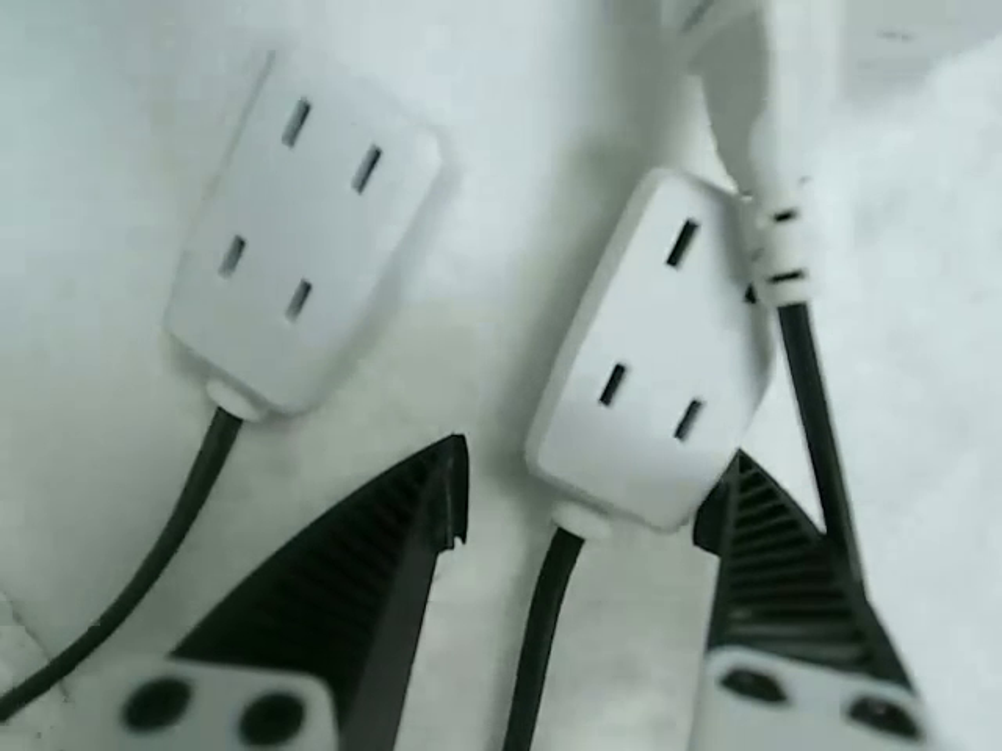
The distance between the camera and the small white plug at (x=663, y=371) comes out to 11 cm.
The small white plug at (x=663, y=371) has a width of 3 cm.
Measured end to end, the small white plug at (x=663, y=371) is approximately 5 cm.
